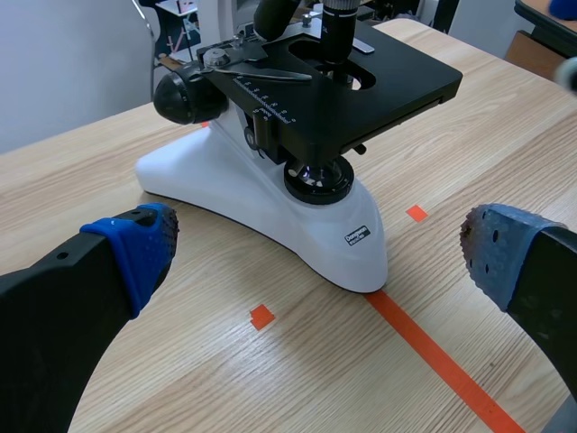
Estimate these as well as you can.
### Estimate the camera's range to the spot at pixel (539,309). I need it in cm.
Around 8.7 cm.

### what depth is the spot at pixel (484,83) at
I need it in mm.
The depth is 610 mm.

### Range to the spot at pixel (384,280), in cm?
Looks like 33.5 cm.

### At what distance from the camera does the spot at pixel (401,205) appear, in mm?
Depth: 420 mm.

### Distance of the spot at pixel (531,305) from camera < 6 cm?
no

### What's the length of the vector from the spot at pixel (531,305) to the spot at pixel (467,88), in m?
Best guess: 0.611 m.

